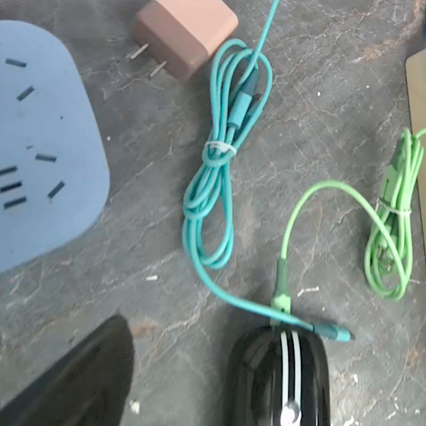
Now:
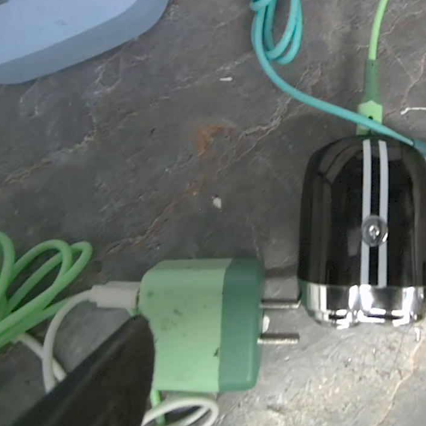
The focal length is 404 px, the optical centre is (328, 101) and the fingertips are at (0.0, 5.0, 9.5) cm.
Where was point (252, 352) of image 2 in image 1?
out of view
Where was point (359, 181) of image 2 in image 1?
[276, 370]
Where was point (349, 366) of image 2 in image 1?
out of view
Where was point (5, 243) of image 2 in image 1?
out of view
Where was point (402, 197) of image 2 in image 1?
[309, 380]
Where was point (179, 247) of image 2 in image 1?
out of view
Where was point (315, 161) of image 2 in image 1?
[239, 354]
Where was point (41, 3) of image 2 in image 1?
out of view
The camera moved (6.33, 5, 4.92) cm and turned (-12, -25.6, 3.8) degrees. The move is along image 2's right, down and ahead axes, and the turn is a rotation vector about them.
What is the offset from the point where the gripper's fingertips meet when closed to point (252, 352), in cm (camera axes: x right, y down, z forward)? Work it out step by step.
Same point in image 1: out of view, so can't triangulate
Depth by eye ≈ 15.3 cm
Right of the camera ≈ -2.9 cm
Down from the camera ≈ 8.9 cm
Offset = (right, down, depth) − fingertips = (-2.9, 8.9, 15.3) − (0.0, 5.0, 9.5) = (-2.9, 3.9, 5.8) cm
Between the fingers? no
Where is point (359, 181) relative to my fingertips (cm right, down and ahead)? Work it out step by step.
Same point in image 1: (276, 370)
Lens distortion: small
With the camera's turn undone = (276, 370) rotated by (12, 25.6, -3.8) degrees = (472, 267)
Disparity in x = 472 − 359 = 113 px
Pixels from centre = 472 − 328 = 144 px
Depth = (focal length × move right − pixels from centre × move ahead) / disparity = (404 × 6.33 − 144 × 4.92) / 113 = (2557.32 − 708.48) / 113 = 1848.84 / 113 = 16.4 cm
Right of the camera ≈ 1.3 cm
Down from the camera ≈ 3.1 cm
Offset = (right, down, depth) − fingertips = (1.3, 3.1, 16.4) − (0.0, 5.0, 9.5) = (1.3, -1.9, 6.9) cm
Between the fingers? no
